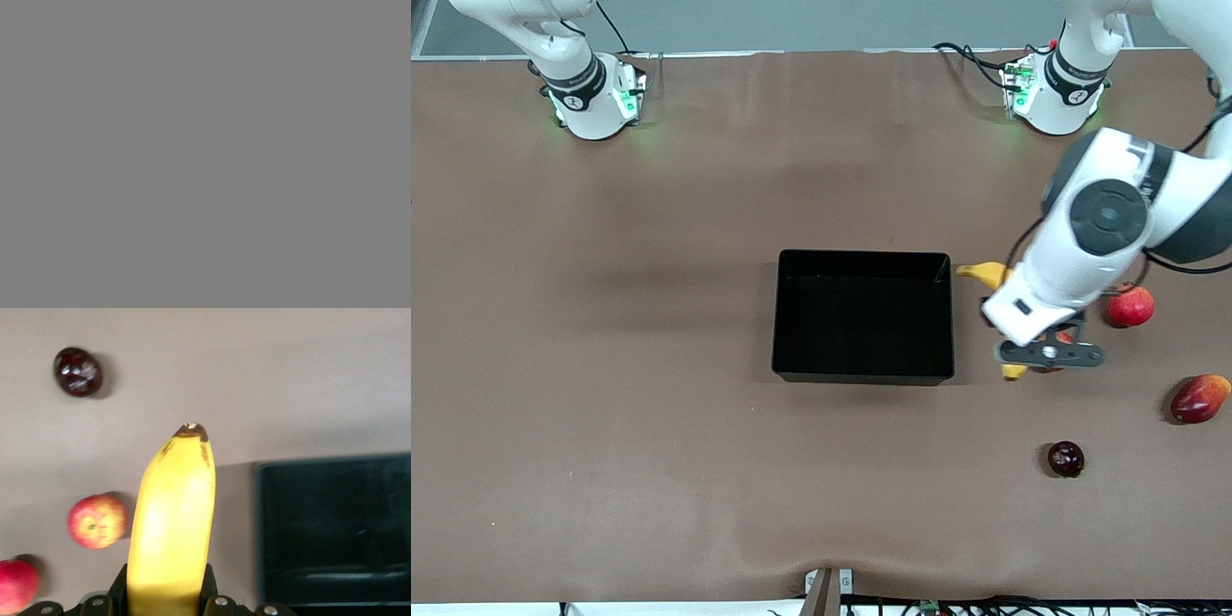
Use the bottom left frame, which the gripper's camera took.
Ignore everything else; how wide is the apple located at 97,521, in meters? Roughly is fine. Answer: 0.08
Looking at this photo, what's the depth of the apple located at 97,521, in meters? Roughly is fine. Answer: 0.35
